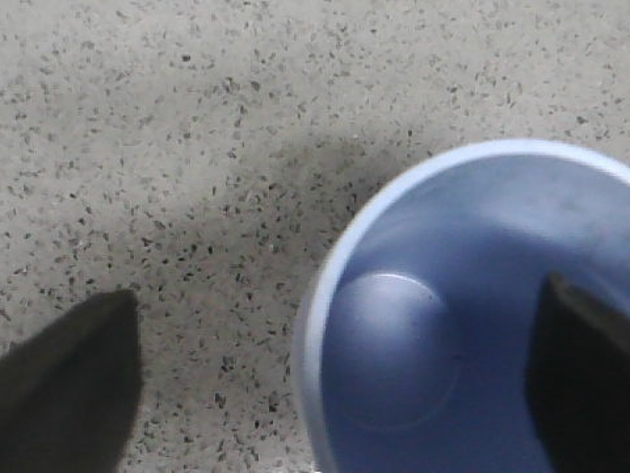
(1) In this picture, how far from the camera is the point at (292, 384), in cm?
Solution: 20.3 cm
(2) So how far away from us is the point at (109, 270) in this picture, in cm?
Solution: 20.1 cm
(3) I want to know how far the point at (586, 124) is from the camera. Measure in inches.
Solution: 9.1 in
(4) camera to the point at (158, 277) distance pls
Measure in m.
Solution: 0.202 m
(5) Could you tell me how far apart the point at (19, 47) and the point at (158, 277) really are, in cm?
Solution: 8.6 cm
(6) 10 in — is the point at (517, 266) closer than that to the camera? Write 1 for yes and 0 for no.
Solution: 1
